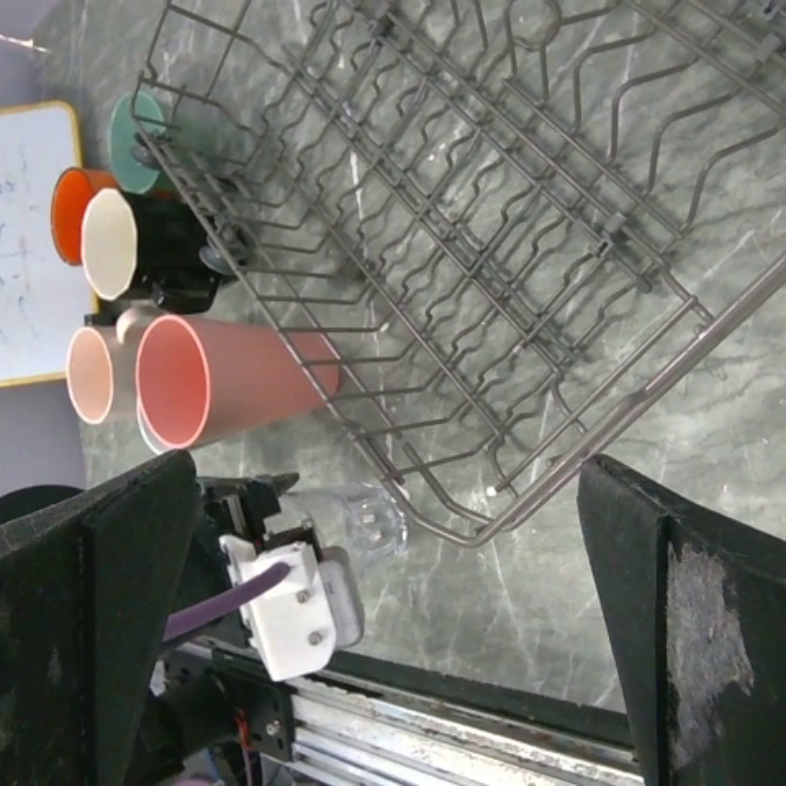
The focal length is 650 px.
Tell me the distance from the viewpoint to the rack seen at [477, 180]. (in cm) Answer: ~41.1 cm
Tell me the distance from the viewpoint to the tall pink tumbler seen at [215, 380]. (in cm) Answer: ~39.9 cm
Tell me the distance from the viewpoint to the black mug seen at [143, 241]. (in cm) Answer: ~47.2 cm
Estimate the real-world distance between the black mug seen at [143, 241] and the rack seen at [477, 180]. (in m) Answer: ~0.248 m
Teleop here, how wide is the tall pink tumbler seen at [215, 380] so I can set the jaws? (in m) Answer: ~0.108 m
